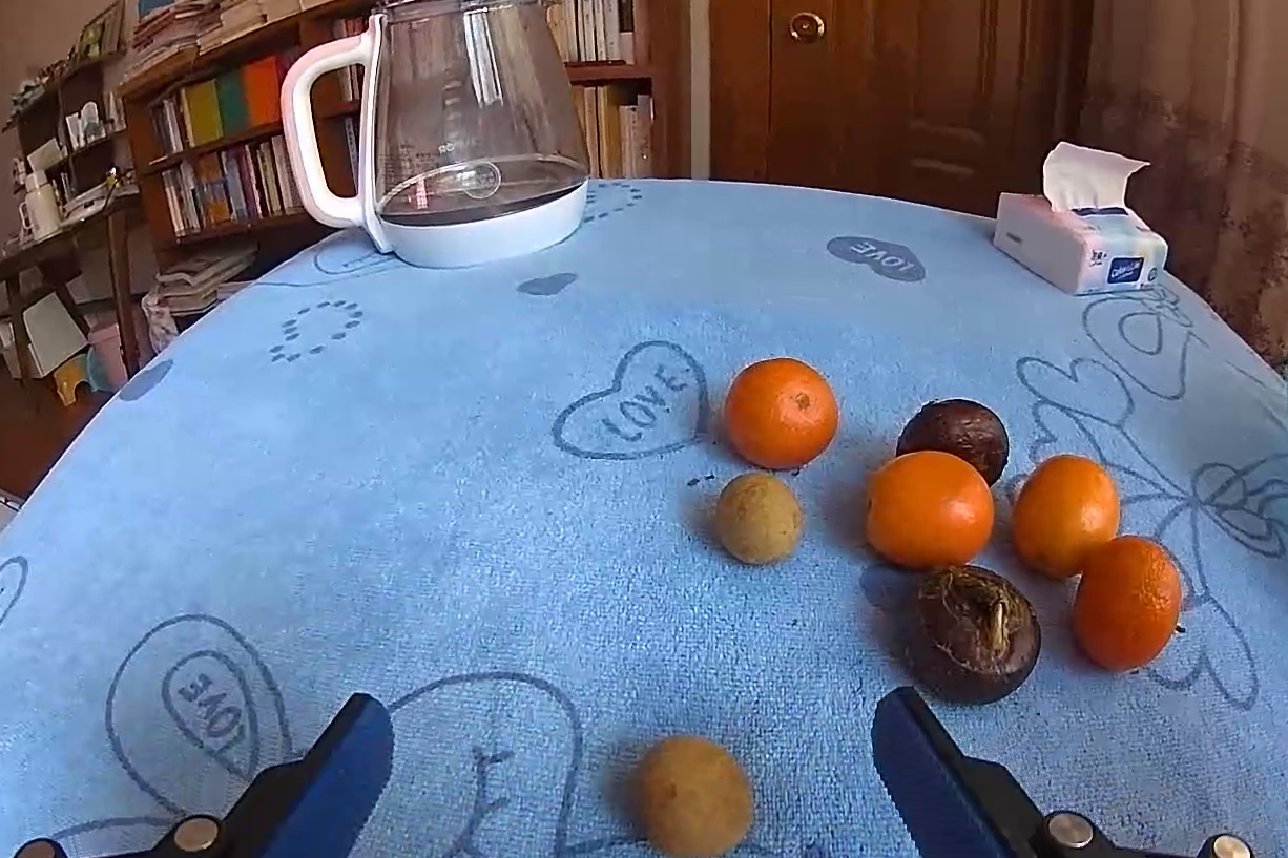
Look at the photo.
Q: Tell me if the small tan fruit at <757, 514> would slide into a 1 centimeter opening without touching the sides. Format: JSON
A: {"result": false}
Q: Camera-to-tissue box at <1079, 248> range (cm)? Format: JSON
A: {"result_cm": 33.4}
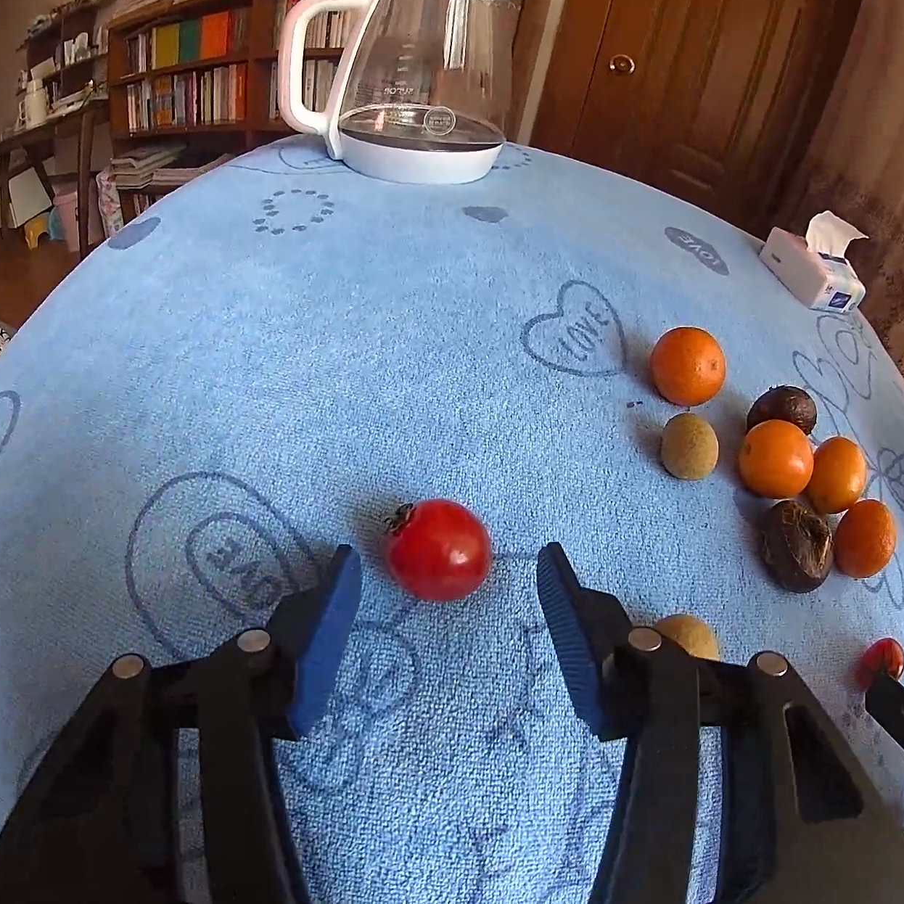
Q: Tell me if the red tomato at <439, 555> would slide into a 4 centimeters opening without touching the sides. Format: JSON
A: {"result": true}
Q: Camera-to-tan round fruit at <689, 450> range (cm)? Format: JSON
A: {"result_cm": 15.9}
